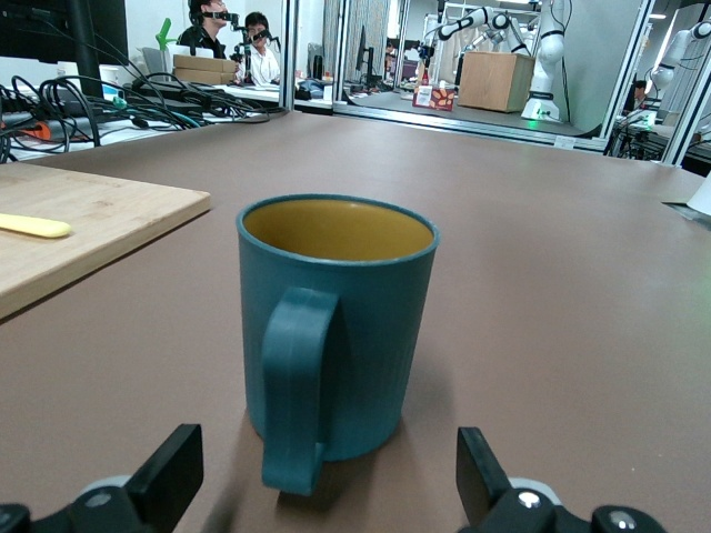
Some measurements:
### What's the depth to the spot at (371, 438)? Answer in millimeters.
185 mm

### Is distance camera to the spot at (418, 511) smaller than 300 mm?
yep

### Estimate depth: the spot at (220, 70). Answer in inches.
95.2 in

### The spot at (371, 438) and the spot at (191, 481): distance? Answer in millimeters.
75 mm

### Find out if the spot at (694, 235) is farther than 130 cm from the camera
nope

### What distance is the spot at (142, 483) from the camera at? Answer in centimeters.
11.4 cm

